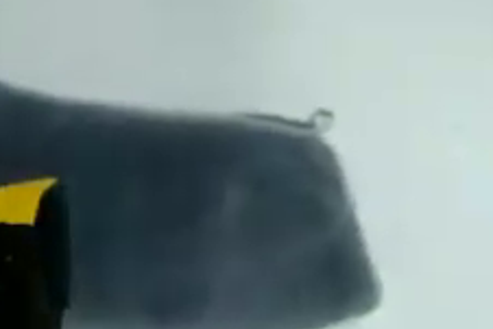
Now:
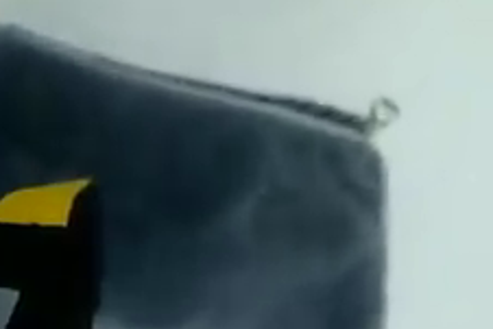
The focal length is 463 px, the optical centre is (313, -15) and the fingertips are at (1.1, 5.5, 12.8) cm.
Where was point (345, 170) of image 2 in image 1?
[303, 158]
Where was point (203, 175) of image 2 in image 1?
[179, 181]
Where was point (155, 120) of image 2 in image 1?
[128, 140]
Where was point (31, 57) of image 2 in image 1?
[11, 97]
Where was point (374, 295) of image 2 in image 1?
[359, 260]
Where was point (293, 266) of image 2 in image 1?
[281, 244]
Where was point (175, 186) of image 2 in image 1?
[161, 191]
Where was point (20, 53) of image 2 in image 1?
[1, 95]
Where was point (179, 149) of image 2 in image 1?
[154, 161]
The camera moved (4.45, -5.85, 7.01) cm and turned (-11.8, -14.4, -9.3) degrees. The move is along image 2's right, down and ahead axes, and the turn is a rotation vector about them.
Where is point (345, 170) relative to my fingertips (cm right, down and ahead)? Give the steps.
Match in image 1: (303, 158)
Lens distortion: significant, but it mostly cancels in the depth
With the camera's turn undone = (303, 158) rotated by (11.8, 14.4, 9.3) degrees = (399, 64)
Shift in y = 64 - 170 = -106 px
Pixels from centre = 64 - (-15) = 79 px
Depth = (focal length * move down - pixels from centre * move ahead) / shift = (463 * (-5.85) - 79 * 7.01) / (-106) = (-2708.55 - 553.79) / (-106) = -3262.34 / (-106) = 30.8 cm
Right of the camera: about 2.2 cm
Down from the camera: about 13.1 cm
From the fingertips = (right, down, depth) - fingertips = (2.2, 13.1, 30.8) - (1.1, 5.5, 12.8) = (1.1, 7.6, 18.0) cm
Would the fingertips close on that exact spot? no
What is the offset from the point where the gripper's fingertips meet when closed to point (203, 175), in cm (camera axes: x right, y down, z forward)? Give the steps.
Match in image 1: (179, 181)
Lens distortion: significant, but it mostly cancels in the depth
With the camera's turn undone = (179, 181) rotated by (11.8, 14.4, 9.3) degrees = (283, 58)
Shift in y = 58 - 175 = -117 px
Pixels from centre = 58 - (-15) = 73 px
Depth = (focal length * move down - pixels from centre * move ahead) / shift = (463 * (-5.85) - 73 * 7.01) / (-117) = (-2708.55 - 511.73) / (-117) = -3220.28 / (-117) = 27.5 cm
Right of the camera: about -7.1 cm
Down from the camera: about 12.2 cm
From the fingertips = (right, down, depth) - fingertips = (-7.1, 12.2, 27.5) - (1.1, 5.5, 12.8) = (-8.2, 6.7, 14.7) cm
Would the fingertips close on that exact spot? no
